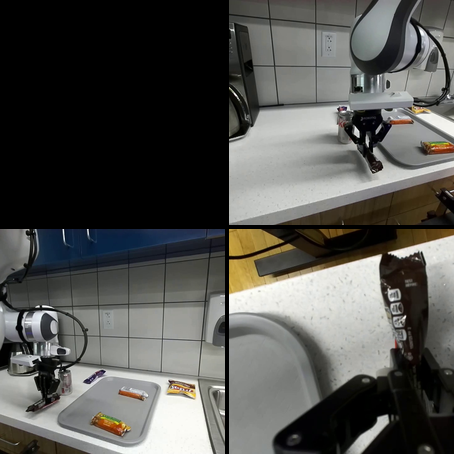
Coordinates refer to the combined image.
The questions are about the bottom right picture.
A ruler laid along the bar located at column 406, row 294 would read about 0.063 m.
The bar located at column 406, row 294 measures 0.026 m across.
